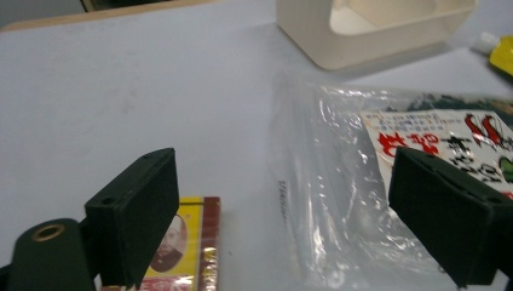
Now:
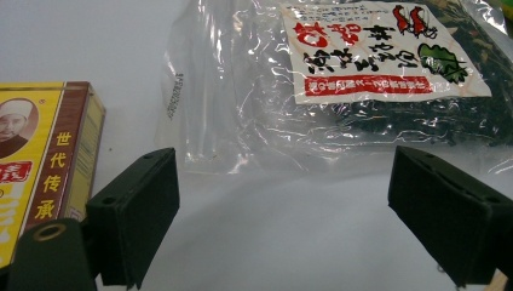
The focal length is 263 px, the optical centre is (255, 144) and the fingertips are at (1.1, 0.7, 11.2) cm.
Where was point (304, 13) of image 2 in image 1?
[383, 123]
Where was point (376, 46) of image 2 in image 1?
[457, 159]
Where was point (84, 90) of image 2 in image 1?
[216, 204]
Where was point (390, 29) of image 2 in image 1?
[466, 140]
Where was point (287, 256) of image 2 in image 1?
out of view
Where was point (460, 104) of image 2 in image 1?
out of view
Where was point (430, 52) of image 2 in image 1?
[510, 166]
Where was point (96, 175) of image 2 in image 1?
[221, 279]
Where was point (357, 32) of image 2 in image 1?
[435, 143]
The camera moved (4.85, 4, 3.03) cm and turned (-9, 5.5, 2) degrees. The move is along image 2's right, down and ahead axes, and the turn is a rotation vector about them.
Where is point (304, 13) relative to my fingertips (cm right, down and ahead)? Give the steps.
Same point in image 1: (383, 123)
Lens distortion: small
With the camera's turn undone = (383, 123) rotated by (9, -5.5, -2) degrees = (354, 78)
Parallax in y = 78 - 13 = 65 px
Pixels from centre = 78 - 144 = -66 px
Depth = (focal length * move down - pixels from centre * move ahead) / parallax = (263 * 4 - (-66) * 3.03) / 65 = (1052 - (-199.98)) / 65 = 1251.98 / 65 = 19.3 cm
Right of the camera = (x - centre x) * depth / focal length = (304 - 255) * 19.3 / 263 = 3.6 cm
Down from the camera = (y - centre y) * depth / focal length = (13 - 144) * 19.3 / 263 = -9.6 cm
From the fingertips = (right, down, depth) - fingertips = (3.6, -9.6, 19.3) - (1.1, 0.7, 11.2) = (2.5, -10.3, 8.1) cm
Between the fingers? no
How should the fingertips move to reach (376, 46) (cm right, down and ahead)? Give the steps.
Same point in image 1: (457, 159)
Lens distortion: small
With the camera's turn undone = (457, 159) rotated by (9, -5.5, -2) degrees = (420, 112)
Parallax in y = 112 - 46 = 66 px
Pixels from centre = 112 - 144 = -32 px
Depth = (focal length * move down - pixels from centre * move ahead) / parallax = (263 * 4 - (-32) * 3.03) / 66 = (1052 - (-96.96)) / 66 = 1148.96 / 66 = 17.4 cm
Right of the camera = (x - centre x) * depth / focal length = (376 - 255) * 17.4 / 263 = 8.0 cm
Down from the camera = (y - centre y) * depth / focal length = (46 - 144) * 17.4 / 263 = -6.5 cm
From the fingertips = (right, down, depth) - fingertips = (8.0, -6.5, 17.4) - (1.1, 0.7, 11.2) = (6.9, -7.2, 6.2) cm
Between the fingers? no
